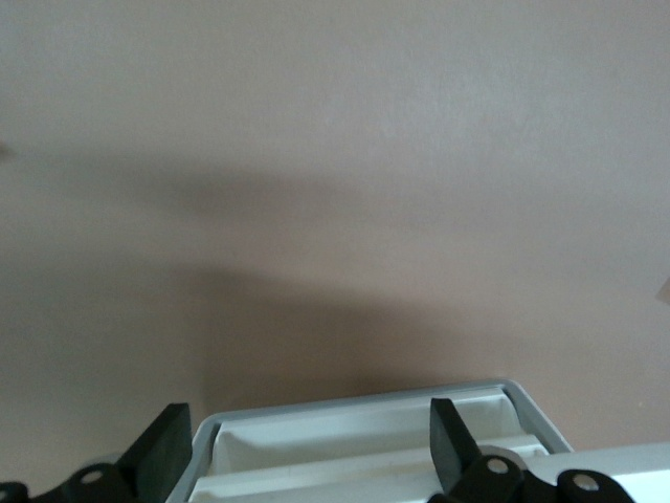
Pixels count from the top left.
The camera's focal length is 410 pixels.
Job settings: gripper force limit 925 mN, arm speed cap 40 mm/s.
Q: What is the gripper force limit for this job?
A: The gripper force limit is 925 mN.
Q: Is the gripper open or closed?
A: Open
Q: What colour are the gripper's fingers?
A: Black
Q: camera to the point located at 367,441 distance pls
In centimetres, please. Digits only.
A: 34.2
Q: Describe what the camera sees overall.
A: A plain, pale beige-grey surface fills most of the view, with soft brownish shadows across it. At the bottom is part of a white, ridged object with a grey rim. Two black gripper fingers with round metal fasteners reach in from the bottom edge.
